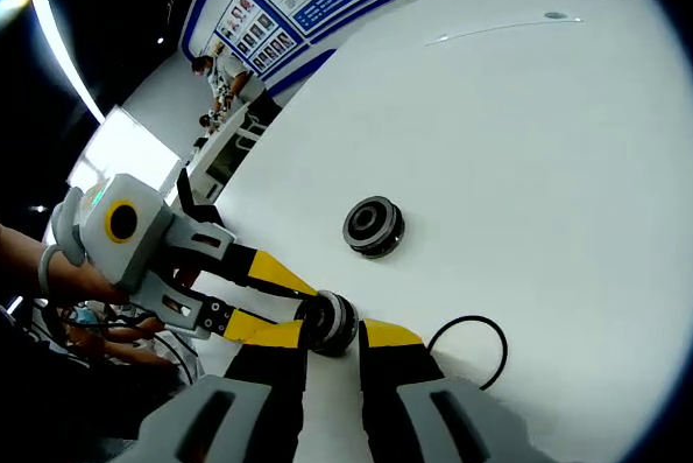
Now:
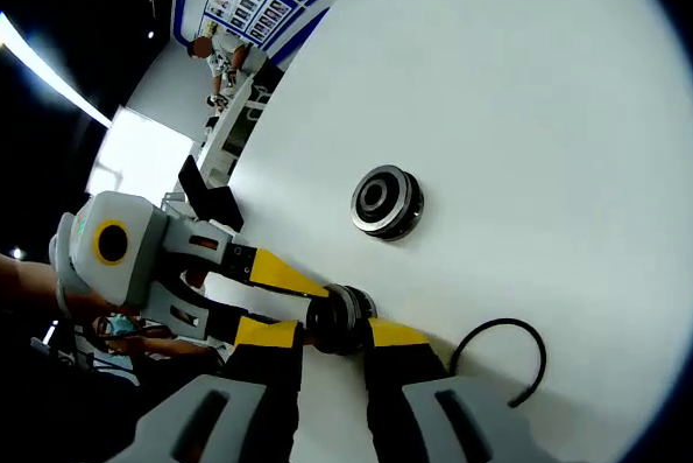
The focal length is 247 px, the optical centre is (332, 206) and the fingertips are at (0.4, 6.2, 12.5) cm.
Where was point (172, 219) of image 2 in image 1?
[177, 217]
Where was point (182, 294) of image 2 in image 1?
[176, 286]
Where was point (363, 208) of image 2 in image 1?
[355, 227]
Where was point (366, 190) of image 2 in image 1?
[359, 213]
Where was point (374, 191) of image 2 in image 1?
[366, 215]
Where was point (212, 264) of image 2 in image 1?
[212, 259]
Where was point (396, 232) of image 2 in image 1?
[379, 251]
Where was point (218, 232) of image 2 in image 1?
[221, 233]
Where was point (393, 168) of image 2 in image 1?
[383, 199]
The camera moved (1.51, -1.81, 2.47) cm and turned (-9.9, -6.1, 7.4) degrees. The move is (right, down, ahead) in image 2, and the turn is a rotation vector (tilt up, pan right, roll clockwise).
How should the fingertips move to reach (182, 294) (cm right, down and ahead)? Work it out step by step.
Same point in image 1: (176, 286)
Lens distortion: too large to triangulate
Depth by eye: about 13.4 cm
Right of the camera: about -10.0 cm
Down from the camera: about 5.8 cm
From the fingertips = (right, down, depth) - fingertips = (-10.0, 5.8, 13.4) - (0.4, 6.2, 12.5) = (-10.4, -0.4, 0.9) cm
Is that point where the fingertips would close? no
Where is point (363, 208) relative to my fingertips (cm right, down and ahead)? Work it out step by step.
Same point in image 1: (355, 227)
Lens distortion: small
Corrected for the turn = (355, 227) rotated by (9.9, 6.1, -7.4) degrees = (382, 179)
Shift in y = 179 - 208 = -29 px
Pixels from centre = 179 - 206 = -27 px
Depth = (focal length * move down - pixels from centre * move ahead) / shift = (247 * (-1.81) - (-27) * 2.47) / (-29) = (-447.07 - (-66.69)) / (-29) = -380.38 / (-29) = 13.1 cm
Right of the camera = (x - centre x) * depth / focal length = (363 - 332) * 13.1 / 247 = 1.6 cm
Down from the camera = (y - centre y) * depth / focal length = (208 - 206) * 13.1 / 247 = 0.1 cm
From the fingertips = (right, down, depth) - fingertips = (1.6, 0.1, 13.1) - (0.4, 6.2, 12.5) = (1.2, -6.1, 0.6) cm
Is that point where the fingertips would close? no
